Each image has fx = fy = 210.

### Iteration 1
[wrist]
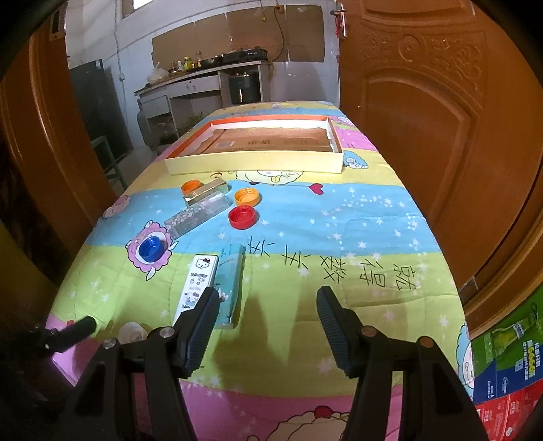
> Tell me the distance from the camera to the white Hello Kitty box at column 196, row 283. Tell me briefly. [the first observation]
The depth is 173 mm.
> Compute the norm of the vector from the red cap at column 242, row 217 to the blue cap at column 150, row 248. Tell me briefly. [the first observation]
approx 114 mm

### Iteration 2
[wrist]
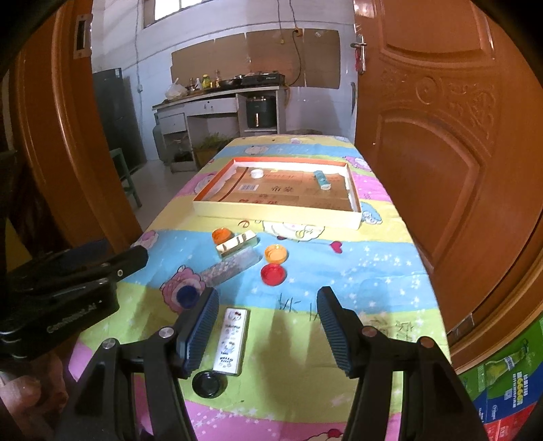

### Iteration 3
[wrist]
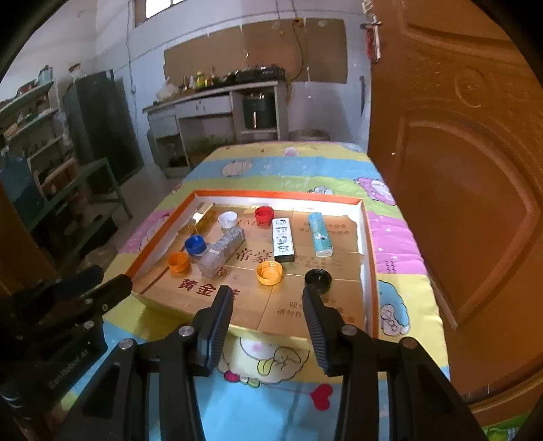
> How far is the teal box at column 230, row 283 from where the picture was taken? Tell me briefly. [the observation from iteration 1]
170 mm or so.
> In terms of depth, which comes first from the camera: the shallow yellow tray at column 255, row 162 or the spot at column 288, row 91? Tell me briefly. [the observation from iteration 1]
It's the shallow yellow tray at column 255, row 162.
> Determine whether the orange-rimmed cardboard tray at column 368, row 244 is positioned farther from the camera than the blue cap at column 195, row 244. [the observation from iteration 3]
No
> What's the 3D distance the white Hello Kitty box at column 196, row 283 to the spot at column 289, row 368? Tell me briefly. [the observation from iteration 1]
That's roughly 106 mm.
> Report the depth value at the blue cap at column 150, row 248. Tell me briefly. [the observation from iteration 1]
Estimated at 209 mm.
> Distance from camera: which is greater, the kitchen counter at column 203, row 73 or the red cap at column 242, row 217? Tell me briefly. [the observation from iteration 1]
The kitchen counter is deeper.
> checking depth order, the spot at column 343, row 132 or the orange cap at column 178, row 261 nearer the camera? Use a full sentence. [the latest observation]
It looks like the orange cap at column 178, row 261 is nearer.
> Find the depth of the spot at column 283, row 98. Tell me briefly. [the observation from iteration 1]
Looks like 1733 mm.
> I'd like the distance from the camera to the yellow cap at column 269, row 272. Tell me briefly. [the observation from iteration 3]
Depth: 246 mm.
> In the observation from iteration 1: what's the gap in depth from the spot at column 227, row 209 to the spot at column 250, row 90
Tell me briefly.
Around 1143 mm, I think.
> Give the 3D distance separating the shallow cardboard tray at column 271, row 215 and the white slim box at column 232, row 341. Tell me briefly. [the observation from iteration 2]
215 mm
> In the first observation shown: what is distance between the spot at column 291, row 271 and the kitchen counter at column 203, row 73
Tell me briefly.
I'd say 1726 mm.
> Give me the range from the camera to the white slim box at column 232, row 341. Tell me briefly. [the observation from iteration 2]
That's 196 mm.
